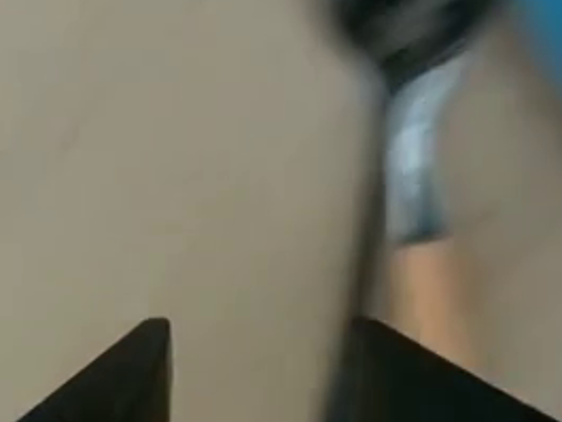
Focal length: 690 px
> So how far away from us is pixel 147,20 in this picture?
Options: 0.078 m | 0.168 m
0.168 m
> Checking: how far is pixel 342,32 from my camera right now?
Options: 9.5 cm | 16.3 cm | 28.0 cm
16.3 cm
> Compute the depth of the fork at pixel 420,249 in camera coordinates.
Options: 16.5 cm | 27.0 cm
16.5 cm
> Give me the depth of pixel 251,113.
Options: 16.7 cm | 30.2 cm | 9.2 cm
16.7 cm
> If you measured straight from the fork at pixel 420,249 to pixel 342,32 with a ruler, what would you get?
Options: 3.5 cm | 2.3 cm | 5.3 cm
5.3 cm
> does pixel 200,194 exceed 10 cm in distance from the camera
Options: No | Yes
Yes
